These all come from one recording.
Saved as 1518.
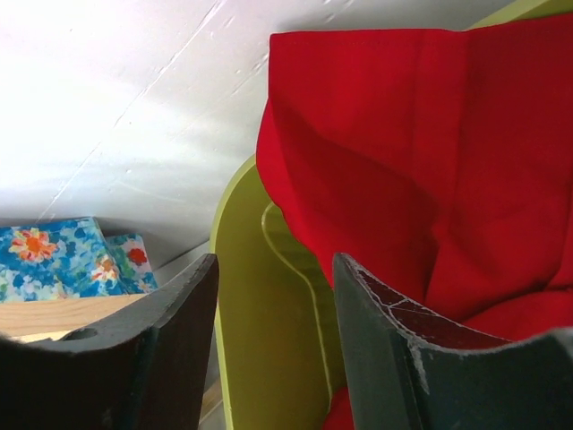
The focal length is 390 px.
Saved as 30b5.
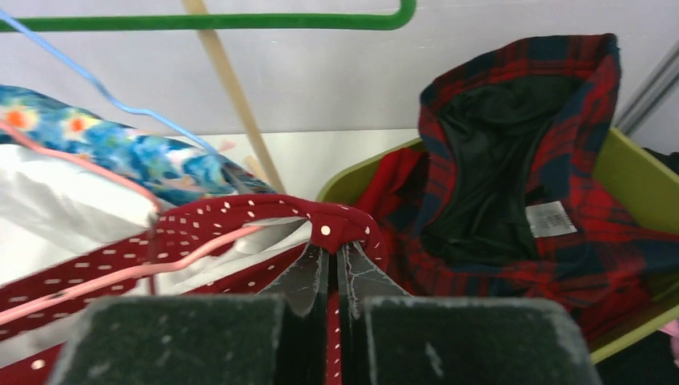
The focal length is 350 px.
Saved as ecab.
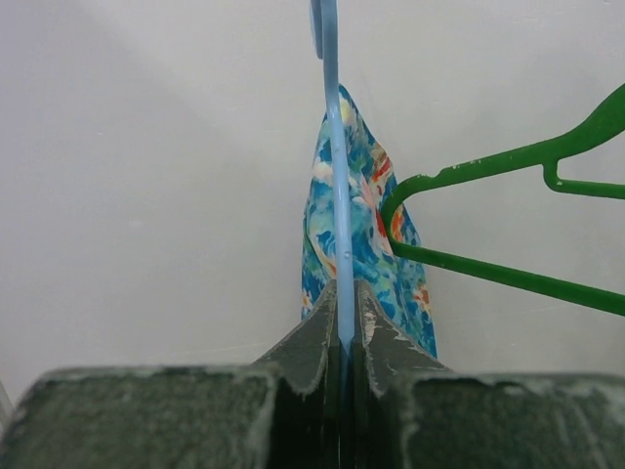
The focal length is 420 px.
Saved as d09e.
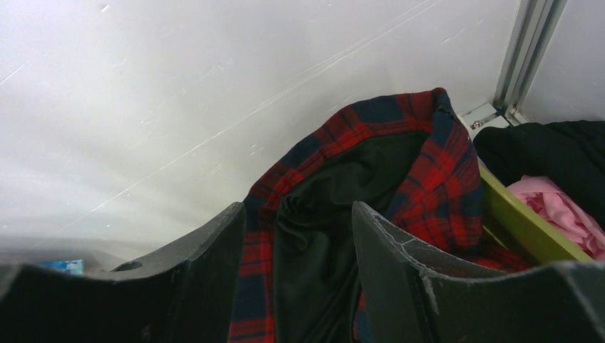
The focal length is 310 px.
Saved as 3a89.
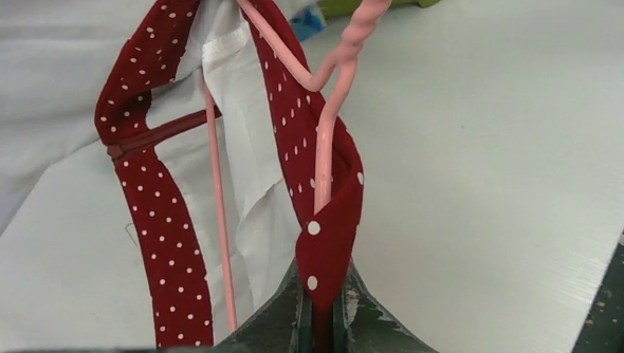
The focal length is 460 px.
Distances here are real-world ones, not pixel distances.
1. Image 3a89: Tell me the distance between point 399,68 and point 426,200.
It comes to 167 millimeters.
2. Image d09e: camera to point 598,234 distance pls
312 millimeters.
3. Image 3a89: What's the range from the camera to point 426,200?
462 millimeters, roughly.
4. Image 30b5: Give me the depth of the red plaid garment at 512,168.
Roughly 351 millimeters from the viewpoint.
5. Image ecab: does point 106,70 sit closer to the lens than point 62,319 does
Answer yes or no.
Yes.
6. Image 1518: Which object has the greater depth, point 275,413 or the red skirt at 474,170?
Looks like point 275,413.
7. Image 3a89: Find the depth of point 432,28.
The depth is 540 millimeters.
